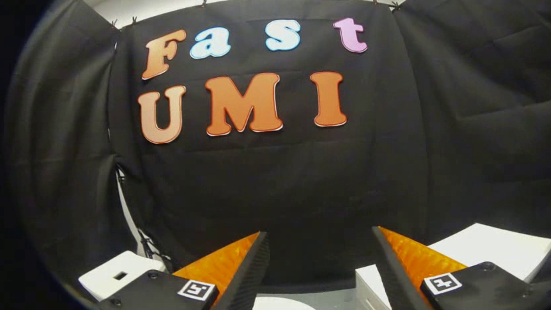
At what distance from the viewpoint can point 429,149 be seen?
962mm

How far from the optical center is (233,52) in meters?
1.025

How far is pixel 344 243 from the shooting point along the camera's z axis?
39.37 inches

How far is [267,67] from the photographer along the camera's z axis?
1016 mm

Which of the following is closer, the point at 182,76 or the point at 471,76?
the point at 471,76

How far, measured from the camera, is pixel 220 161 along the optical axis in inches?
40.02

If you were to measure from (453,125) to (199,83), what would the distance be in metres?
1.314

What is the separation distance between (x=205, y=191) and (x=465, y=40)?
1.603 m

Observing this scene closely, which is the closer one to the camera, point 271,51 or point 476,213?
point 476,213

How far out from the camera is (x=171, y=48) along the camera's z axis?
1036mm

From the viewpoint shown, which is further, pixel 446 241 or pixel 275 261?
pixel 275 261

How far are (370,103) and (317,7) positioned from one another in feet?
2.601

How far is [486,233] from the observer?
1.250 feet

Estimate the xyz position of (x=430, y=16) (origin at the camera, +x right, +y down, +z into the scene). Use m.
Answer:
(0.872, -0.969, 0.791)

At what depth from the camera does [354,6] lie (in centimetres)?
104.4

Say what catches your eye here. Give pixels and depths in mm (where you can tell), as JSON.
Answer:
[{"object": "white box", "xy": [116, 274]}, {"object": "black cloth wall", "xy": [286, 177], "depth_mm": 1007}]

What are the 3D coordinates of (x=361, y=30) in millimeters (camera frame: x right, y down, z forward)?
(478, -863, 1027)

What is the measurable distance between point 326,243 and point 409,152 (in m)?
0.694
